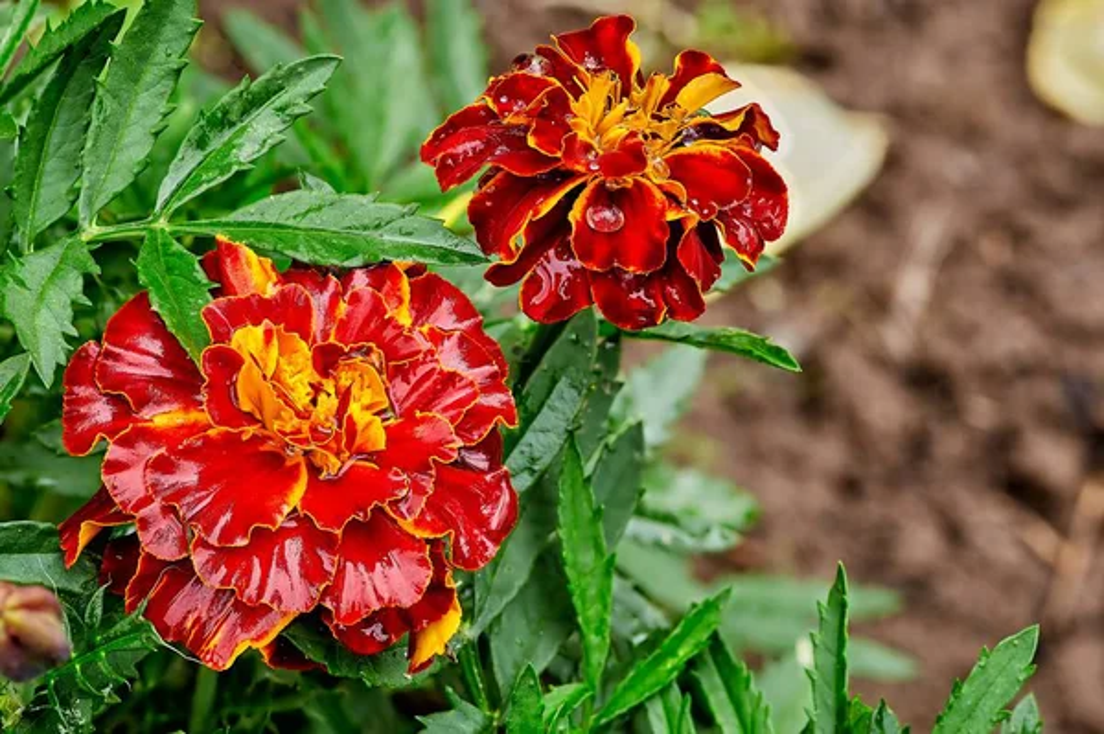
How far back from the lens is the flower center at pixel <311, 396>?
22.5 cm
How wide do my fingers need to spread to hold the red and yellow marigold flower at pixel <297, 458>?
5.0 cm
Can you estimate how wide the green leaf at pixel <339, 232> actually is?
0.8 cm
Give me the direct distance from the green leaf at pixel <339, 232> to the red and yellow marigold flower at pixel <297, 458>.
2.9 cm
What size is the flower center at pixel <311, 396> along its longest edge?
2.0 cm
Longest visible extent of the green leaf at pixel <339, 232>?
3.5 cm
